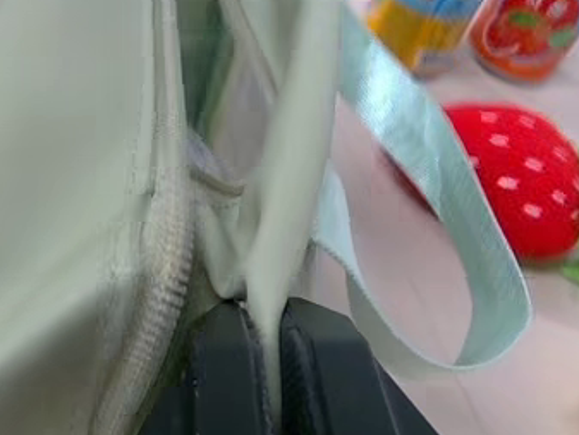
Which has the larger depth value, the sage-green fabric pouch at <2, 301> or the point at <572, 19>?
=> The point at <572, 19>
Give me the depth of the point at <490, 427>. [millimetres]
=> About 281 mm
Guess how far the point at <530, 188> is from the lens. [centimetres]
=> About 34.2 cm
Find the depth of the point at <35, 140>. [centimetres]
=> About 11.0 cm
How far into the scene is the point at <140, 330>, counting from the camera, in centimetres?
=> About 8.6 cm
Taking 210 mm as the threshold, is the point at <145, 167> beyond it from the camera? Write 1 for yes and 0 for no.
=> 0
